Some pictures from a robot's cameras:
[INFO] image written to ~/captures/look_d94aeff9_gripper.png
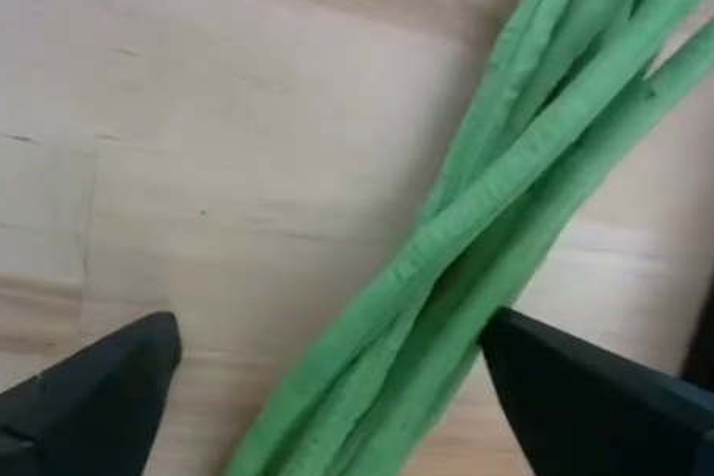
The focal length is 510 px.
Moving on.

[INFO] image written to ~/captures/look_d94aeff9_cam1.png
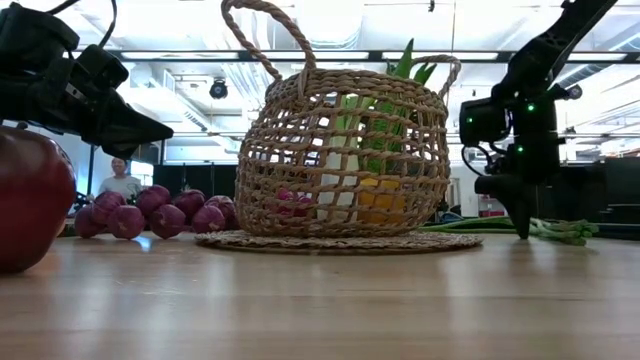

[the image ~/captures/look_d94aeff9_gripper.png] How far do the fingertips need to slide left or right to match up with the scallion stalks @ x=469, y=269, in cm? 2.8 right
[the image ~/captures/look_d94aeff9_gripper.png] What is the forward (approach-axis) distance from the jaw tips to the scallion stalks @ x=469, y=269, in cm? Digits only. 0.7
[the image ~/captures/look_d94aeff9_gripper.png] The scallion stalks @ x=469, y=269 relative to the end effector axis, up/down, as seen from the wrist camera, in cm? 1.4 up
